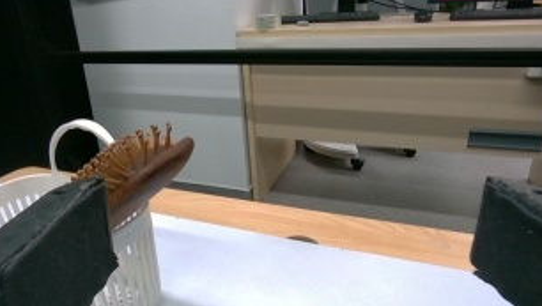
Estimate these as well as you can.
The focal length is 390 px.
What's the camera depth reading for the point at <181, 137> in centimetres? No need to be exact. about 166 cm
Would you say the point at <222, 84> sits under 100 cm away from the camera? Reply YES or NO. NO
Has the point at <277, 122> got more than 300 cm of space between it and the camera? Reply YES or NO. NO
Estimate the true distance between the point at <277, 122> and the point at <181, 137>. Answer in centimetres. No need to be exact. about 43 cm
